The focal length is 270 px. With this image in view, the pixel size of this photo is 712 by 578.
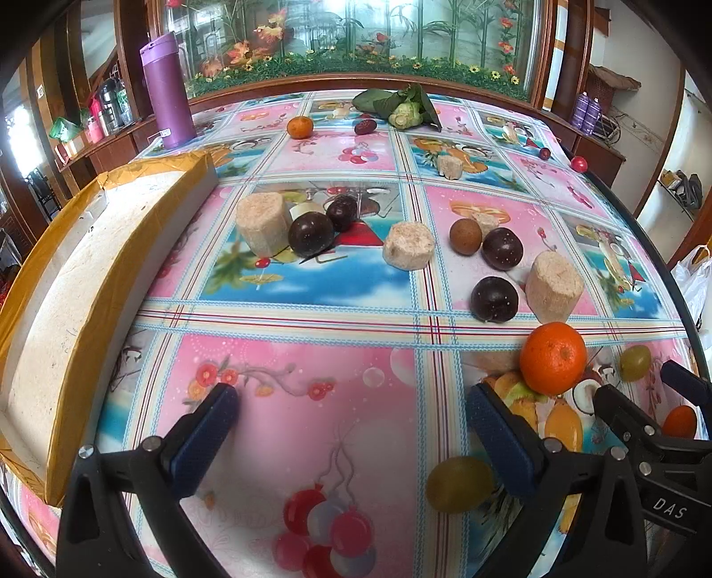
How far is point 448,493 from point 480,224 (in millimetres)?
158

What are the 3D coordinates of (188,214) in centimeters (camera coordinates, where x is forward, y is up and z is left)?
(17.4, 7.0, 12.5)

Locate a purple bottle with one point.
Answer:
[166,91]

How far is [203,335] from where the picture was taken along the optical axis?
5.07 inches

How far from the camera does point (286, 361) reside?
0.12 m

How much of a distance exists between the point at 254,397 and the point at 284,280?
0.07 metres

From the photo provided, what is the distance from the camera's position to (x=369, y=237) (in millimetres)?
170

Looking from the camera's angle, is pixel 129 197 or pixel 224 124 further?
pixel 224 124

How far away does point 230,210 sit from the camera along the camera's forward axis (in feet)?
0.64

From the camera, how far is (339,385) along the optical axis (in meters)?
0.12

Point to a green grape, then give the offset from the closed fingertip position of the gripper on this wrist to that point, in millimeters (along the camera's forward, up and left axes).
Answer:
(459, 483), offset (-48, -33, -41)

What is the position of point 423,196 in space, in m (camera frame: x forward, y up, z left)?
(0.199, 0.087, -0.057)

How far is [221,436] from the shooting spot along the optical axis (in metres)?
0.09

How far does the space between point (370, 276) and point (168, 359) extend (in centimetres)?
12.1

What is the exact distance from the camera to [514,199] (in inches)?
8.18

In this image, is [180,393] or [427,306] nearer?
[180,393]

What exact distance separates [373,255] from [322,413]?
0.10m

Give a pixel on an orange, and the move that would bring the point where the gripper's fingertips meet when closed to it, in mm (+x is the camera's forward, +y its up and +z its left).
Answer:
(552,358), offset (-36, 12, -88)

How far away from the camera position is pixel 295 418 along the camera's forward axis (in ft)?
0.35

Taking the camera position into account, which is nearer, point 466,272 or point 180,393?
point 180,393
